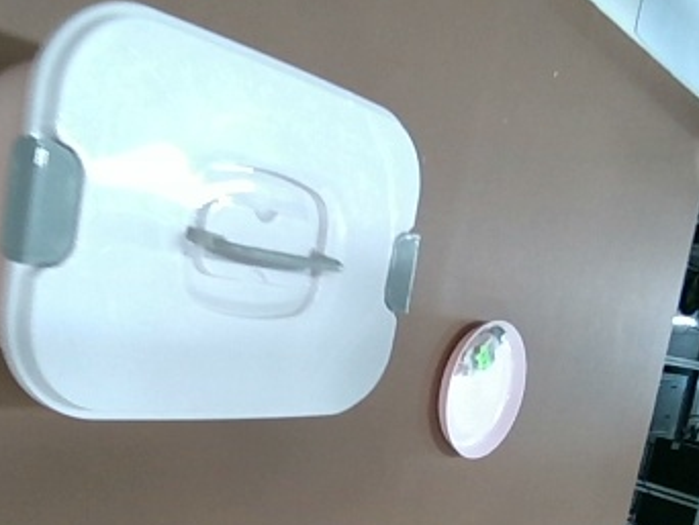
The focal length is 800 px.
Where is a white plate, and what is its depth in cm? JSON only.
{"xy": [485, 372], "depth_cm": 101.2}
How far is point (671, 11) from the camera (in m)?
1.23
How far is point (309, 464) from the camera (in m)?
0.83
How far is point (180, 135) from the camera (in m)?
0.47
